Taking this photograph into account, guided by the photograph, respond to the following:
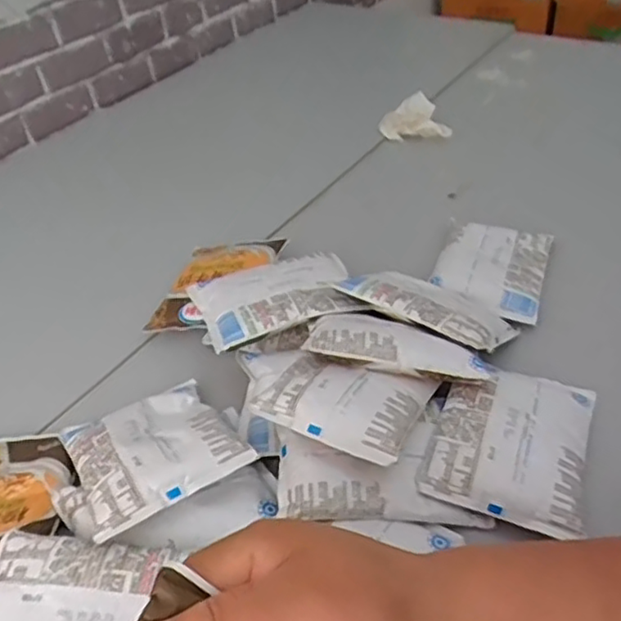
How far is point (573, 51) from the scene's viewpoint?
3.048 feet

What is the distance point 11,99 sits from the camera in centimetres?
82.3

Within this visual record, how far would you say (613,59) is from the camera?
0.88 metres

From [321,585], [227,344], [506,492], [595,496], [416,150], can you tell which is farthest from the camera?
[595,496]

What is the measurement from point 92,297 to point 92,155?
0.678 ft

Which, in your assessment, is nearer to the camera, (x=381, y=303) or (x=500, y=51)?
(x=381, y=303)

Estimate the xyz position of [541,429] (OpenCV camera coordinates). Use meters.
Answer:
(0.149, 0.077, 0.409)

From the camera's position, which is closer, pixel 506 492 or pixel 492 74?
pixel 506 492

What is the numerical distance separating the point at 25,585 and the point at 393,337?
0.847 ft

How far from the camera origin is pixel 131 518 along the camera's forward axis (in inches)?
14.33

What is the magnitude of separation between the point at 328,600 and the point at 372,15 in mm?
1144

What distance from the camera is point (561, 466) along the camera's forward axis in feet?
1.27

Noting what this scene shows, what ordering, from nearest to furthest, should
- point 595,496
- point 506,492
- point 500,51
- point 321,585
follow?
point 321,585
point 506,492
point 500,51
point 595,496

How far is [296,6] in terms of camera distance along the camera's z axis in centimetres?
120.2

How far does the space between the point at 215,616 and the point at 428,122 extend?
66.1 cm

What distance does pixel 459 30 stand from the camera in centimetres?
105.2

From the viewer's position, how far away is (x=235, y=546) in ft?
0.84

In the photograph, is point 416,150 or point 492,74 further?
point 492,74

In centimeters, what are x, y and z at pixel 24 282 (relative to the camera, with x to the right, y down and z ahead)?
(-38.6, -3.8, 88.6)

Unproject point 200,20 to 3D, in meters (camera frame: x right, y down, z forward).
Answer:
(-0.176, -0.463, 1.034)

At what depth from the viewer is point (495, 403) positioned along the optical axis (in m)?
0.42

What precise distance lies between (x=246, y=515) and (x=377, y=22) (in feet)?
3.37

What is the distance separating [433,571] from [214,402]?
0.875 ft
